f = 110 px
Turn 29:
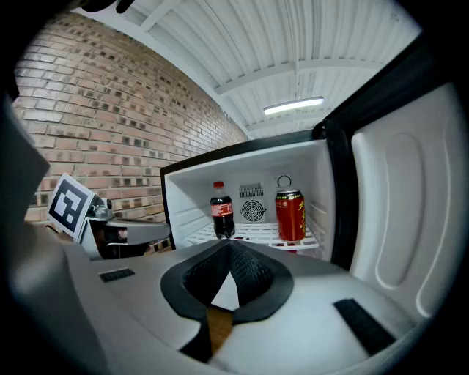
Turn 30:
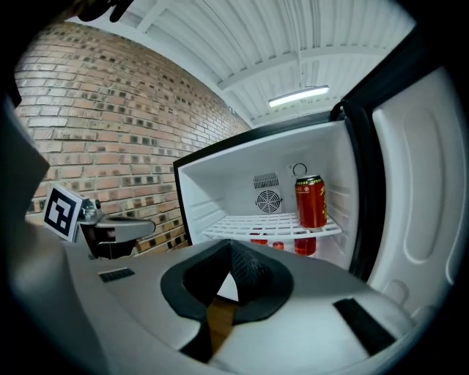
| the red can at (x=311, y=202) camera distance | 7.8in |
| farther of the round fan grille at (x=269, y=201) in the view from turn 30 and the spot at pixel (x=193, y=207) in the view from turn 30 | The round fan grille at (x=269, y=201) in the view from turn 30 |
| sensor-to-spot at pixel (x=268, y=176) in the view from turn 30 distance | 15.0in |
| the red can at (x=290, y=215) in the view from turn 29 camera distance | 8.3in |
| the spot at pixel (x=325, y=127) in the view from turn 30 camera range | 5.5in |
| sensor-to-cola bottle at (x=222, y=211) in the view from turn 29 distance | 11.1in |
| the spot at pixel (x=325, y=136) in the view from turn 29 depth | 5.5in |
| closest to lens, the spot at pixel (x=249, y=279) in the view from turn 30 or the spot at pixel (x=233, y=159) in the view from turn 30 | The spot at pixel (x=249, y=279) in the view from turn 30 |
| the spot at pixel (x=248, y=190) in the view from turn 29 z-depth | 15.8in |
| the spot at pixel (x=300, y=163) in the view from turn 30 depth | 12.9in |
